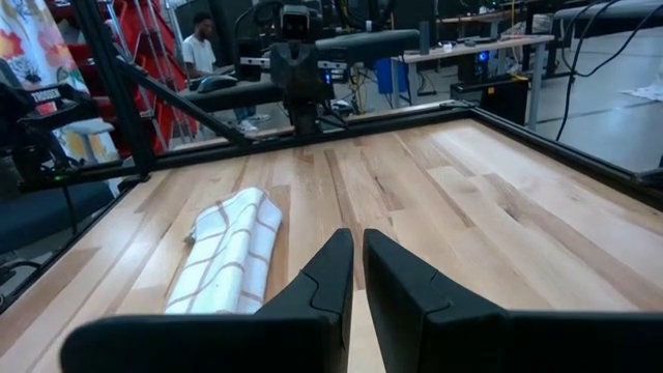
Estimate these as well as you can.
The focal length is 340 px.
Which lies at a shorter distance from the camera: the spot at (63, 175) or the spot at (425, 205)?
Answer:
the spot at (425, 205)
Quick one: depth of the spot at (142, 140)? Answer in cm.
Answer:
72.6 cm
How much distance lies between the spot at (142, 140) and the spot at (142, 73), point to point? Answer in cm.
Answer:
14.3 cm
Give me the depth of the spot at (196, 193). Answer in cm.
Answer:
60.4 cm
